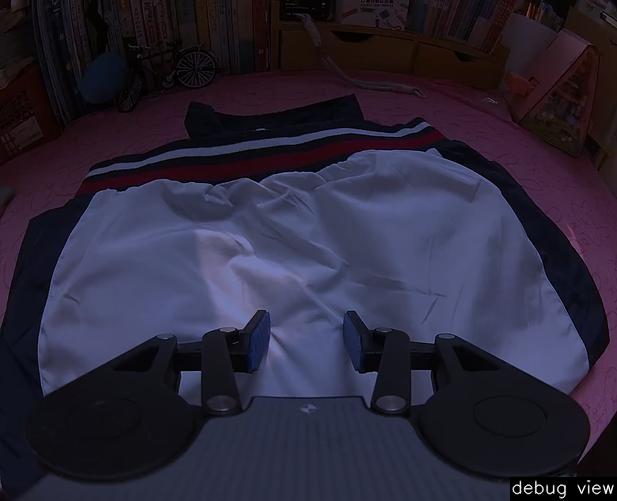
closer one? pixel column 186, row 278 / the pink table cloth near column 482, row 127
pixel column 186, row 278
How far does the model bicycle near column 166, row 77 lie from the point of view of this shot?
334mm
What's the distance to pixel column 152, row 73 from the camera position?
325mm
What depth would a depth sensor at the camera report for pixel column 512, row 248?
166mm
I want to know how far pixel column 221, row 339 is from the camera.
93mm
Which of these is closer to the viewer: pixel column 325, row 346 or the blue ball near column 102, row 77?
pixel column 325, row 346
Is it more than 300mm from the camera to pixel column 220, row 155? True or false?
false
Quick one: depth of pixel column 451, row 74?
429mm
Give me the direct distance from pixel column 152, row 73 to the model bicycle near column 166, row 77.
25mm
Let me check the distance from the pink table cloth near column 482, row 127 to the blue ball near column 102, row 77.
563mm
